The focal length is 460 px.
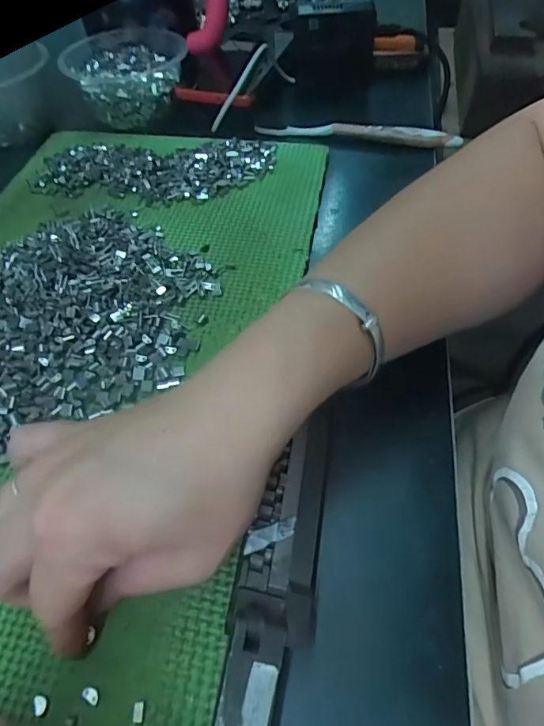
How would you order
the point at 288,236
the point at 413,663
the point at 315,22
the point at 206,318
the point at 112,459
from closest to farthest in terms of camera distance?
the point at 112,459 → the point at 413,663 → the point at 206,318 → the point at 288,236 → the point at 315,22

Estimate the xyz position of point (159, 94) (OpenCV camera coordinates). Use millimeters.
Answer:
(-102, -242, 419)

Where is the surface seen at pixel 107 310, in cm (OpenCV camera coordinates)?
(-10.0, -3.2, 28.2)

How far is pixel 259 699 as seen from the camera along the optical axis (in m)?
0.16

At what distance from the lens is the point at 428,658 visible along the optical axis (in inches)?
7.33

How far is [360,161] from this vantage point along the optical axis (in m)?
0.41

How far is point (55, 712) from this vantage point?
6.80 inches

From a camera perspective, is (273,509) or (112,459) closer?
(112,459)

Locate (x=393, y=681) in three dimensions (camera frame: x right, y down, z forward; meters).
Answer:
(0.048, 0.127, 0.184)

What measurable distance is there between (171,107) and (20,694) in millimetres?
444

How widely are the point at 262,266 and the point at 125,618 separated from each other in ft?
0.72

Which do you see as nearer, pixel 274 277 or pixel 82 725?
pixel 82 725

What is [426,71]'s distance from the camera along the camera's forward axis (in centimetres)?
50.5

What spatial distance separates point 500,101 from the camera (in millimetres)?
404

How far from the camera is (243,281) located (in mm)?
308

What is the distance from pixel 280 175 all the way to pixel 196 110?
126mm

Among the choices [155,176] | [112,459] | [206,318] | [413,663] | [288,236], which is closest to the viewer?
[112,459]

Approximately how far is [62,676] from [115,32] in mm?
546

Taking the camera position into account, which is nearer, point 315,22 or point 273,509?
point 273,509

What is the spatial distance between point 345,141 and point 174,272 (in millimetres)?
222

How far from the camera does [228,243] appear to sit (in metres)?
0.33

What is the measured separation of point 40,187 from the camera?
1.268ft

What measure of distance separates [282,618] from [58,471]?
103 millimetres
